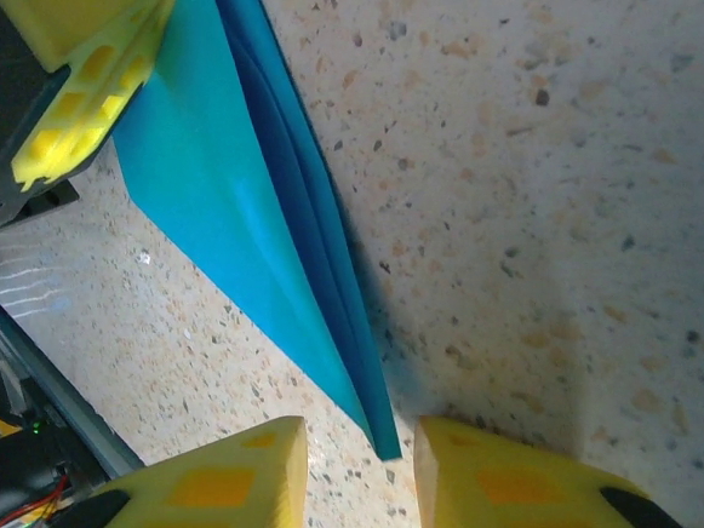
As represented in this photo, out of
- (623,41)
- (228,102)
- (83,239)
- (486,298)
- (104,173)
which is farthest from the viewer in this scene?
(83,239)

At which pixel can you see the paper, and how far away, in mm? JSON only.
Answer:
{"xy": [236, 200], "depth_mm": 113}

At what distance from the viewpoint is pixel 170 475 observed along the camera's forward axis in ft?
0.23

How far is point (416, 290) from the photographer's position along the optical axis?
8.7 centimetres

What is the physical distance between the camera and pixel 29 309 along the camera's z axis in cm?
37.2

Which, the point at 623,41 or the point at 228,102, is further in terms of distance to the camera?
the point at 228,102

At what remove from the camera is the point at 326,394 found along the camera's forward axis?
0.354 feet

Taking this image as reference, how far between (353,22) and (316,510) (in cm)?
12.2

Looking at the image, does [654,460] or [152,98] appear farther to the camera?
[152,98]

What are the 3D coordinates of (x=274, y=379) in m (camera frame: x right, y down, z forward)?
(-0.021, 0.032, 0.131)

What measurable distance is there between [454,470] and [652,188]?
0.153 ft

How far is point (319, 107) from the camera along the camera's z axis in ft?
0.31

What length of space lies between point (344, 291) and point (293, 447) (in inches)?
1.21

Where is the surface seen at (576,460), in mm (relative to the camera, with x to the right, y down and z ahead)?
(34, 30, 72)

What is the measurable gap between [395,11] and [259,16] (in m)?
0.03

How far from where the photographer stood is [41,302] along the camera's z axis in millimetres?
331

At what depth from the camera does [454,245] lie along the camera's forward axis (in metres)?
0.08

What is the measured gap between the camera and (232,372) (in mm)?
148
